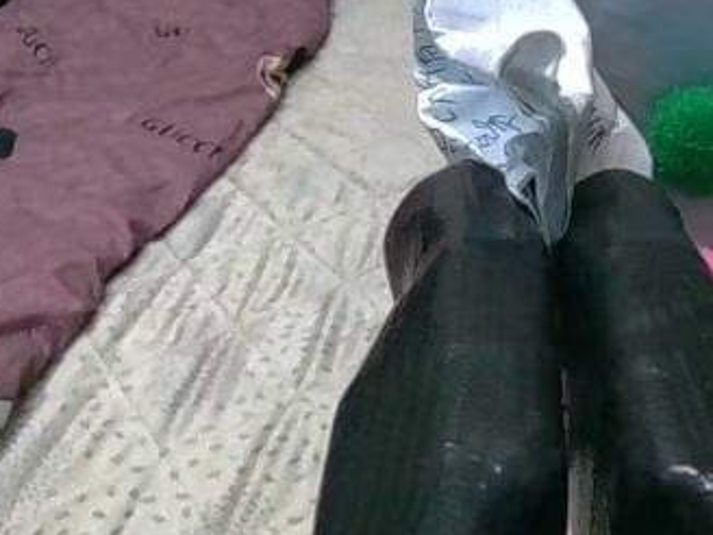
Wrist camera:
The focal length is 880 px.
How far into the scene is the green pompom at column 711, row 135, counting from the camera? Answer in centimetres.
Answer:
12.8 centimetres, roughly.
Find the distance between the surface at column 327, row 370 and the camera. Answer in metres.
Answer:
About 0.648 metres from the camera.
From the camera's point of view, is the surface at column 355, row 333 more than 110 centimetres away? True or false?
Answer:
False.
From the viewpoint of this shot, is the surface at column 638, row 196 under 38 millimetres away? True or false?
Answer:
False.
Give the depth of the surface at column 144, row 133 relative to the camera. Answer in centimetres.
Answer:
Maybe 88.8 centimetres.
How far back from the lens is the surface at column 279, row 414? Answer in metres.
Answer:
0.618 metres from the camera.
